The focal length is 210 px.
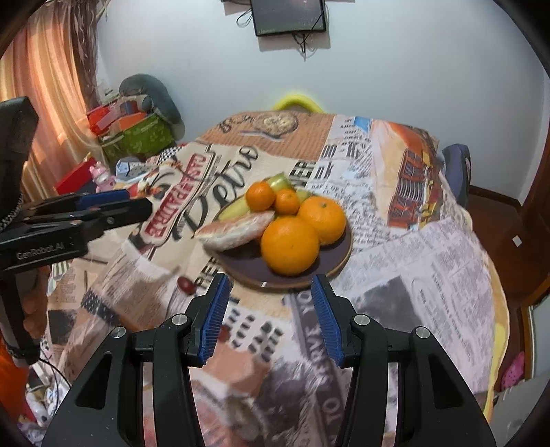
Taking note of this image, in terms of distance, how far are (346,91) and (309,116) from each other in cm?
71.9

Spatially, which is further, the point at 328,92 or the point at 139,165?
the point at 328,92

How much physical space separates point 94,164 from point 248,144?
82.2 centimetres

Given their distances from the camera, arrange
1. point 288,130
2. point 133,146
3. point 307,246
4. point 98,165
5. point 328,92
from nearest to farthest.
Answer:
point 307,246
point 288,130
point 98,165
point 328,92
point 133,146

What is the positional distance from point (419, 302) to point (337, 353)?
8.04 inches

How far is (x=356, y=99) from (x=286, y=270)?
123.1 cm

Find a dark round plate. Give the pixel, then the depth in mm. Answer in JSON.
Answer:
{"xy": [340, 251], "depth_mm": 259}

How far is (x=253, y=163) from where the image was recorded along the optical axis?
1.441 ft

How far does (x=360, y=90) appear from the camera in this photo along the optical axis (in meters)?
0.965

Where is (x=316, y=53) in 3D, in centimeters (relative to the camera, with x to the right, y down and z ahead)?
(27.0, -98.5, 87.8)

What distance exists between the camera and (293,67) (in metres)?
0.984

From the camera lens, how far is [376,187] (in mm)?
336

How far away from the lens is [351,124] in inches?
19.23

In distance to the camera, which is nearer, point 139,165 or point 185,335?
point 185,335

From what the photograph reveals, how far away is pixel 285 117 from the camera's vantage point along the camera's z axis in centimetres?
55.6

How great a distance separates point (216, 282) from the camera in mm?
107

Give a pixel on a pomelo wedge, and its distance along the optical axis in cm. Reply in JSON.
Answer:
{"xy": [237, 229], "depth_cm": 23.8}

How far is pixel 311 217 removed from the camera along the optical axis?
9.96 inches

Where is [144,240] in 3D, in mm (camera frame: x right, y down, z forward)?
(-209, 21, 315)
